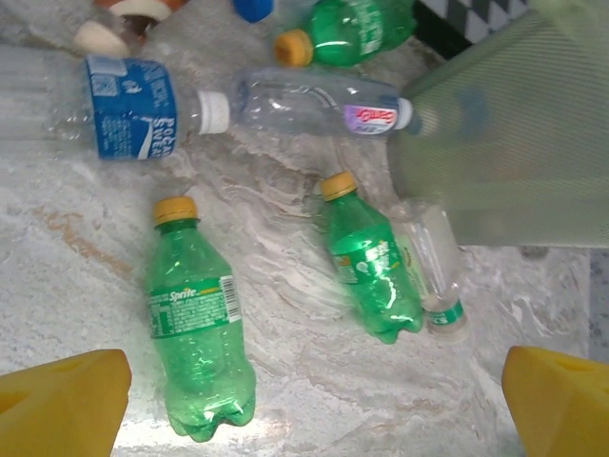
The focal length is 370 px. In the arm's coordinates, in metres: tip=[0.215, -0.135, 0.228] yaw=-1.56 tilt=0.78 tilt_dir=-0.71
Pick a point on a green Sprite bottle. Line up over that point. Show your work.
Green Sprite bottle: at (195, 333)
Spot straight below the gripper: (167, 310)
Gap right in the picture ~ 0.016 m
Gap up in the picture ~ -0.014 m
Picture right, in the arm's axes = (cos(yaw), sin(yaw)) = (cos(-1.56), sin(-1.56)) = (0.011, -1.000)
Picture up, in the arm's axes = (-sin(yaw), cos(yaw)) = (1.000, 0.011)
Move = gap right * picture right + gap up * picture up = 0.016 * (0.011, -1.000) + (-0.014) * (1.000, 0.011) = (-0.014, -0.016) m
Target = tip + move = (0.215, -0.135) + (-0.014, -0.016) = (0.201, -0.151) m
Distance to move = sqrt((-0.014)**2 + (-0.016)**2) = 0.021 m
Lined up before the move (within 0.02 m)? 0.021 >= 0.02, so no
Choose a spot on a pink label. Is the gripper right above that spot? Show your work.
Pink label: at (370, 119)
Spot straight below the gripper: (167, 310)
Gap right in the picture ~ 0.169 m
Gap up in the picture ~ 0.161 m
Picture right, in the arm's axes = (cos(yaw), sin(yaw)) = (cos(-1.56), sin(-1.56)) = (0.011, -1.000)
Picture up, in the arm's axes = (-sin(yaw), cos(yaw)) = (1.000, 0.011)
Move = gap right * picture right + gap up * picture up = 0.169 * (0.011, -1.000) + 0.161 * (1.000, 0.011) = (0.163, -0.167) m
Target = tip + move = (0.215, -0.135) + (0.163, -0.167) = (0.378, -0.302) m
Distance to move = sqrt(0.163**2 + (-0.167)**2) = 0.233 m
Lined up (within 0.02 m)? 0.233 >= 0.02, so no
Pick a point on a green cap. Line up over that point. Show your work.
Green cap: at (445, 314)
Spot straight below the gripper: (167, 310)
Gap right in the picture ~ 0.282 m
Gap up in the picture ~ -0.020 m
Picture right, in the arm's axes = (cos(yaw), sin(yaw)) = (cos(-1.56), sin(-1.56)) = (0.011, -1.000)
Picture up, in the arm's axes = (-sin(yaw), cos(yaw)) = (1.000, 0.011)
Move = gap right * picture right + gap up * picture up = 0.282 * (0.011, -1.000) + (-0.020) * (1.000, 0.011) = (-0.017, -0.282) m
Target = tip + move = (0.215, -0.135) + (-0.017, -0.282) = (0.198, -0.417) m
Distance to move = sqrt((-0.017)**2 + (-0.282)**2) = 0.283 m
Lined up before the move (within 0.02 m)? 0.283 >= 0.02, so no
